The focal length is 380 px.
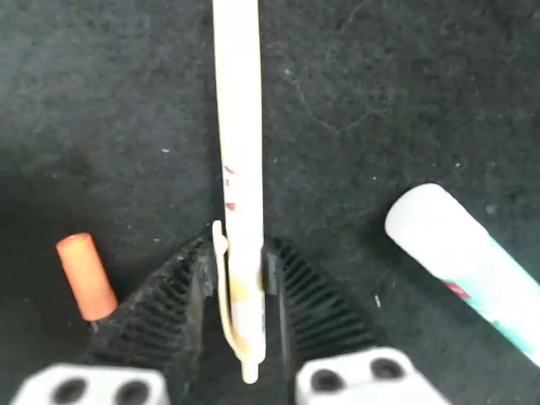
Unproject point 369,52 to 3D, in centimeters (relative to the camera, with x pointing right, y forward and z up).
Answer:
(2.8, 10.4, 4.0)

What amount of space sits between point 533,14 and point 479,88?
0.023 meters

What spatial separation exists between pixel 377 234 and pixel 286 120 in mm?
48

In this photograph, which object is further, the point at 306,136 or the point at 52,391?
the point at 306,136

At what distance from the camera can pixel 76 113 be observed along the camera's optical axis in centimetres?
10.5

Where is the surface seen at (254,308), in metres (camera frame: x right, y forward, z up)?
(-0.003, 0.121, -0.035)

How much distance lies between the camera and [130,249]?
120mm

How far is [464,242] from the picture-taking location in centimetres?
10.7

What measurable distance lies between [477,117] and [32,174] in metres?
0.130

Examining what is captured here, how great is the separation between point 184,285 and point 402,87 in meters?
0.081

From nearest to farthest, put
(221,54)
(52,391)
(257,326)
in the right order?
(52,391)
(221,54)
(257,326)

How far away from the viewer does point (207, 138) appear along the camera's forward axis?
11.0cm

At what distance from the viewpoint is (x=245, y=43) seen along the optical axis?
9.2 centimetres

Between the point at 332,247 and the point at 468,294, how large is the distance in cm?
4.2

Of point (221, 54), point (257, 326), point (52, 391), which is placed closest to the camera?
point (52, 391)

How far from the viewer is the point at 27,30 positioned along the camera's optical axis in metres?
0.097

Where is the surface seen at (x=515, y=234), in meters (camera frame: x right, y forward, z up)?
(0.083, 0.126, -0.012)

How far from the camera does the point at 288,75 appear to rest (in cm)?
10.5

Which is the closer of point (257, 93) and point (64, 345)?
point (257, 93)

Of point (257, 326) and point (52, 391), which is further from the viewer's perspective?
point (257, 326)

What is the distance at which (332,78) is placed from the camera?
106 mm

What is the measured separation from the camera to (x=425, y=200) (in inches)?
4.35

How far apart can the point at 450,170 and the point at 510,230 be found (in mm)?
32
